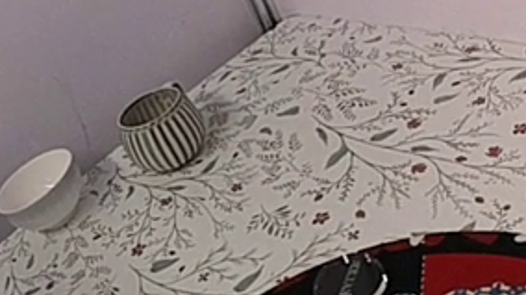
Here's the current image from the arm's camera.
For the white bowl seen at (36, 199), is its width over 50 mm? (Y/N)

Y

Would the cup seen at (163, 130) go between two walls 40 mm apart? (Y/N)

N

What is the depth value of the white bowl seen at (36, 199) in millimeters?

720 mm

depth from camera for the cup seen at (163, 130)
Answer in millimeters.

722 mm

